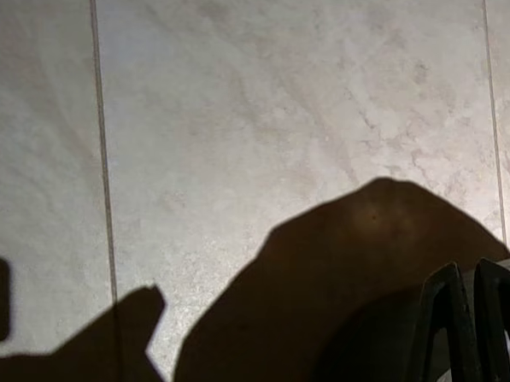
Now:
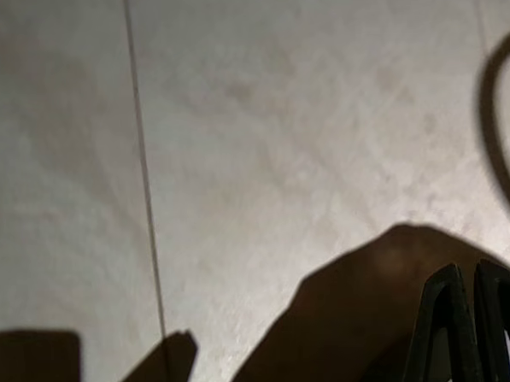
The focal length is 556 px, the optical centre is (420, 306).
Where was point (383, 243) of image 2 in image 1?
[361, 198]
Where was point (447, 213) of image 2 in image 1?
[431, 171]
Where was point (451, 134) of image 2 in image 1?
[441, 87]
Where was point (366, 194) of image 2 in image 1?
[347, 142]
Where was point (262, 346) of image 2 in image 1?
[224, 298]
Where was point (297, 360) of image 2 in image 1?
[262, 315]
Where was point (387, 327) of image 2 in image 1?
[360, 288]
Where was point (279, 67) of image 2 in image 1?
out of view
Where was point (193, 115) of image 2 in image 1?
[159, 31]
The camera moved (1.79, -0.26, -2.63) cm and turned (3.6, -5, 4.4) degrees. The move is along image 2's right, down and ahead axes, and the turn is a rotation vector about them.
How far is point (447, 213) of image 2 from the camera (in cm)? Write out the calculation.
Match in image 1: (431, 171)
Lens distortion: small
With the camera's turn undone = (431, 171) rotated by (-3.6, 5, -4.4) degrees = (470, 205)
Parallax in x = 470 − 447 = 23 px
Pixels from centre = 470 − 420 = 50 px
Depth = (focal length × move right − pixels from centre × move ahead) / parallax = (556 × 1.79 − 50 × (-2.63)) / 23 = (995.24 − (-131.5)) / 23 = 1126.74 / 23 = 49.0 cm
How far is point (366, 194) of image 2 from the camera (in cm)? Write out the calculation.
Match in image 1: (347, 142)
Lens distortion: small
With the camera's turn undone = (347, 142) rotated by (-3.6, 5, -4.4) degrees = (386, 185)
Parallax in x = 386 − 366 = 20 px
Pixels from centre = 386 − 420 = -34 px
Depth = (focal length × move right − pixels from centre × move ahead) / parallax = (556 × 1.79 − (-34) × (-2.63)) / 20 = (995.24 − 89.42) / 20 = 905.82 / 20 = 45.3 cm
